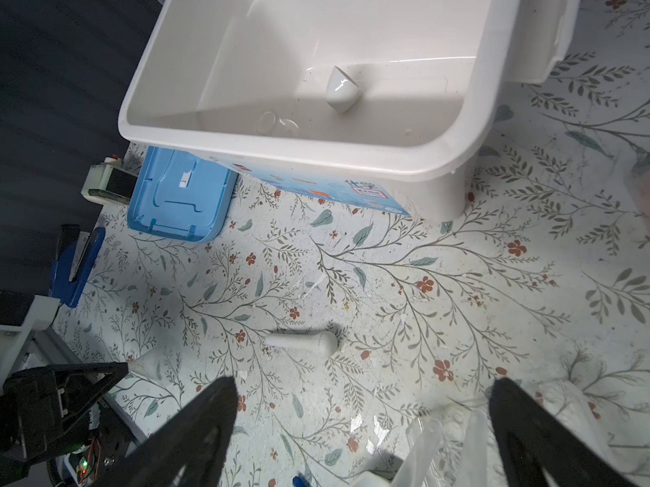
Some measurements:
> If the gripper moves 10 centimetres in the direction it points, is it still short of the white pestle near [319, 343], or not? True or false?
True.
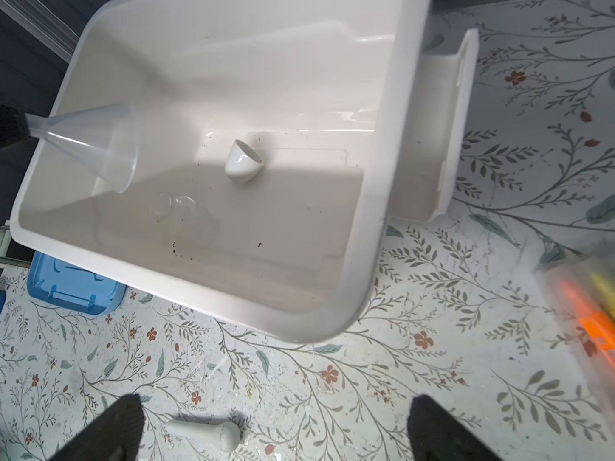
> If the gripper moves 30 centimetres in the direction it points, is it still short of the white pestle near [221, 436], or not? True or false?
False.
